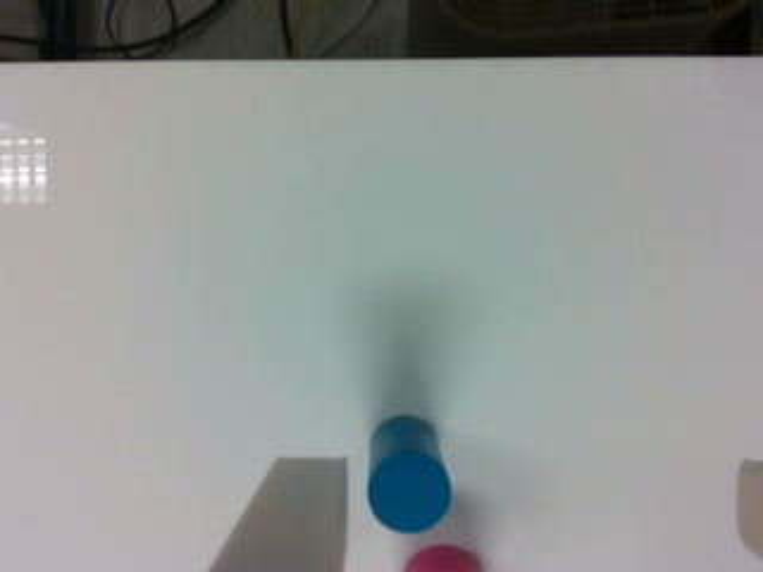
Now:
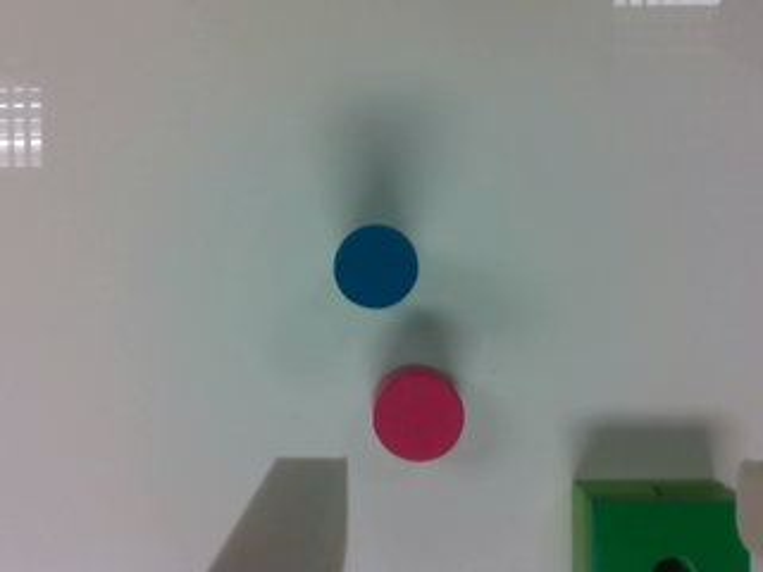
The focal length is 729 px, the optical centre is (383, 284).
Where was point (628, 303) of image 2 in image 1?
[655, 487]
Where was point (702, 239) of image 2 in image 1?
[727, 423]
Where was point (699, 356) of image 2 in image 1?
[726, 538]
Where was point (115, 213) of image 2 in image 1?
[145, 402]
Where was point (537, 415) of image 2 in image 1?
out of view
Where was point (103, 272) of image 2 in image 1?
[133, 461]
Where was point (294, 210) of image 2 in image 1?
[322, 397]
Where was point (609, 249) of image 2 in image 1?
[635, 433]
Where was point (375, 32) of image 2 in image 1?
[401, 221]
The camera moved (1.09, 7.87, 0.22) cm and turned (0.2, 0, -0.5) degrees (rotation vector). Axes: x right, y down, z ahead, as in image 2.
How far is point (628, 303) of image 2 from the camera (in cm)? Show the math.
Match in image 1: (655, 487)
Lens distortion: small
Without the rotation = (655, 487) rotated by (-0.2, 0, 0.5) degrees = (653, 492)
Disparity in y = 492 - 303 = 189 px
Pixels from centre = 492 - 284 = 208 px
Depth = (focal length · move down - pixels from centre · move ahead) / disparity = (729 · 7.87 - 208 · 0.22) / 189 = (5737.23 - 45.76) / 189 = 5691.47 / 189 = 30.1 cm
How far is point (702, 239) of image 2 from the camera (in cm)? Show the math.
Match in image 1: (727, 423)
Lens distortion: small
Without the rotation = (727, 423) rotated by (-0.2, 0, 0.5) degrees = (726, 429)
Disparity in y = 429 - 239 = 190 px
Pixels from centre = 429 - 284 = 145 px
Depth = (focal length · move down - pixels from centre · move ahead) / disparity = (729 · 7.87 - 145 · 0.22) / 190 = (5737.23 - 31.9) / 190 = 5705.33 / 190 = 30.0 cm
